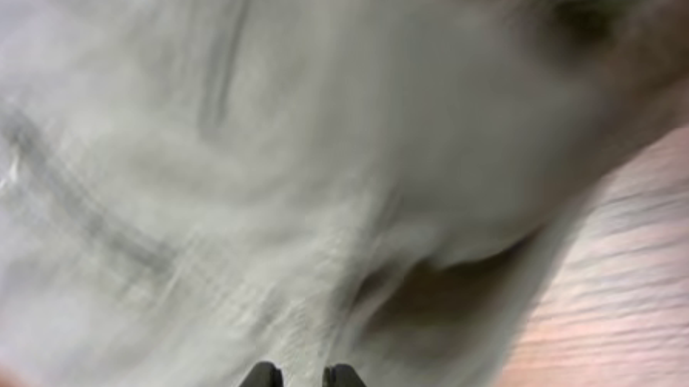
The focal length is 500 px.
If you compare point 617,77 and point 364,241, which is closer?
point 617,77

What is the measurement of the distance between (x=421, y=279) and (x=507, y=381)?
0.151ft

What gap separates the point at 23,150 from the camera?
0.19 meters

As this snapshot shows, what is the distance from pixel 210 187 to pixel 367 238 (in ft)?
0.17

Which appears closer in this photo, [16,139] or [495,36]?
[495,36]

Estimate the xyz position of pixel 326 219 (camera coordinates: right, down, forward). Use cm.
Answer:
(-0.5, 0.7, 13.7)

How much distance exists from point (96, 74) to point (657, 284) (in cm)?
16.0

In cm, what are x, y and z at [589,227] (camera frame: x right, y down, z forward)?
(5.4, 0.8, 11.5)

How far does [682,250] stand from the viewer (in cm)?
11.0

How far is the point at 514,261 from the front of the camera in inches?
4.83

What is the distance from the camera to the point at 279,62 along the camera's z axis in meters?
0.12

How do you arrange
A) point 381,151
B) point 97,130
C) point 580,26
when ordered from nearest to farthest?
point 580,26 < point 381,151 < point 97,130

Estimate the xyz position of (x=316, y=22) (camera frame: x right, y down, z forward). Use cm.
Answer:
(-0.6, -3.8, 11.2)

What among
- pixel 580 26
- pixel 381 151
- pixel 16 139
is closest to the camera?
pixel 580 26

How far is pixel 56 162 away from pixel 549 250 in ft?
0.56

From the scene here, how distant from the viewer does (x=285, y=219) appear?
0.476 ft

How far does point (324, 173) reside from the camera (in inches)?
5.14

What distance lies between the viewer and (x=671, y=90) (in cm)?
9.5

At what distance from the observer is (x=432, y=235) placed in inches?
4.91

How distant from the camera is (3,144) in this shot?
0.19 meters

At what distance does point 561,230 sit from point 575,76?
3.6 cm

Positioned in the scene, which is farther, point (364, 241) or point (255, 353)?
point (255, 353)

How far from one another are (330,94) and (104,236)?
0.12m
